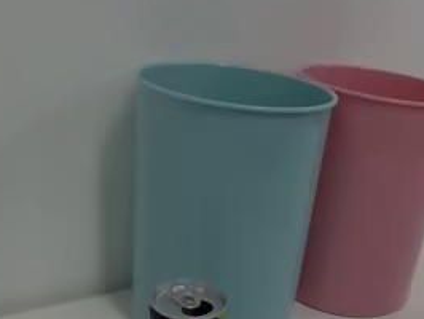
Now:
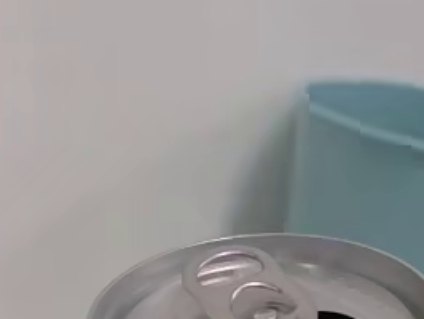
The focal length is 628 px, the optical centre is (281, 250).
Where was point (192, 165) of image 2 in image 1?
[71, 126]
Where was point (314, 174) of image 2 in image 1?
[150, 124]
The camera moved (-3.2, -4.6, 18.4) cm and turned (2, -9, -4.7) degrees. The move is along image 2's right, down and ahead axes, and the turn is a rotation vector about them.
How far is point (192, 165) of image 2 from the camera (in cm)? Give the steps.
In image 1: (71, 126)
Lens distortion: small
With the camera's turn undone = (71, 126) rotated by (-2, 9, 4.7) degrees = (186, 141)
Disparity in y = 141 - 165 = -24 px
Pixels from centre = 141 - 250 = -109 px
Depth = (focal length · move down - pixels from centre · move ahead) / disparity = (628 · (-4.6) - (-109) · 18.4) / (-24) = (-2888.8 - (-2005.6)) / (-24) = -883.2 / (-24) = 36.8 cm
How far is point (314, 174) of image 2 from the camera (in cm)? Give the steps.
In image 1: (150, 124)
Lens distortion: small
With the camera's turn undone = (150, 124) rotated by (-2, 9, 4.7) degrees = (260, 143)
Disparity in x = 260 - 314 = -54 px
Pixels from centre = 260 - 281 = -21 px
Depth = (focal length · move right - pixels from centre · move ahead) / disparity = (628 · (-3.2) - (-21) · 18.4) / (-54) = (-2009.6 - (-386.4)) / (-54) = -1623.2 / (-54) = 30.1 cm
